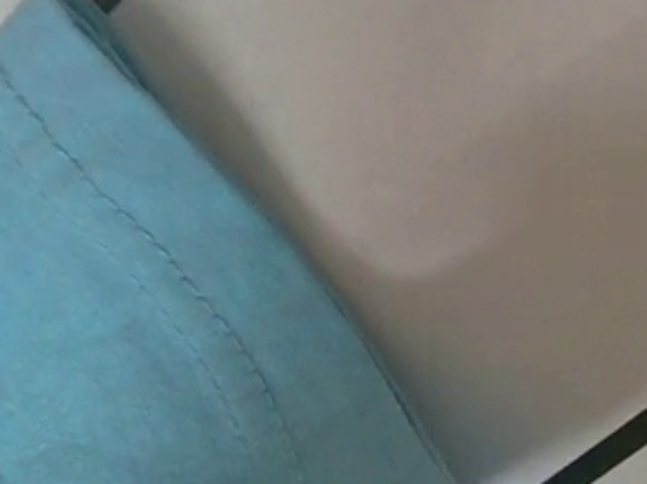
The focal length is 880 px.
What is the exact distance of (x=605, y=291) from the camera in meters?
0.115

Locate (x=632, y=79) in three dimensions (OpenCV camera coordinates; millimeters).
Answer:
(41, -22, 112)

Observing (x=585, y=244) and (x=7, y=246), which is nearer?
(x=585, y=244)

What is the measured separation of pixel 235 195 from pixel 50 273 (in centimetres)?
3.3

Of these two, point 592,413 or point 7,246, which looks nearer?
point 592,413

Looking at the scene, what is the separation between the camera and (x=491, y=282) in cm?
12.1

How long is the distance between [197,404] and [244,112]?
0.143 feet

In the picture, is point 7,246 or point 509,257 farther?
point 7,246

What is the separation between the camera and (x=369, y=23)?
0.126 metres

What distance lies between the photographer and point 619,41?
0.112 m

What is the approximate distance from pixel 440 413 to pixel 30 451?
0.066 m

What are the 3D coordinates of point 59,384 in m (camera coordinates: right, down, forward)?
(-0.040, 0.022, 0.143)

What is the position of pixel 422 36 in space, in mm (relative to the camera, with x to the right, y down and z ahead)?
(14, -29, 123)

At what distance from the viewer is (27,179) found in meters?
0.143

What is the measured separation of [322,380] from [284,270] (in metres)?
0.017

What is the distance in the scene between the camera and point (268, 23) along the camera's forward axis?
0.433ft

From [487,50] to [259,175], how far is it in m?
0.039

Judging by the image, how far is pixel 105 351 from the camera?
5.49 inches

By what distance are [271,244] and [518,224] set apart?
0.036 metres

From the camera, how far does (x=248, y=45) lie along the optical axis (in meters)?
0.134

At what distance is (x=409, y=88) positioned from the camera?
0.124 m
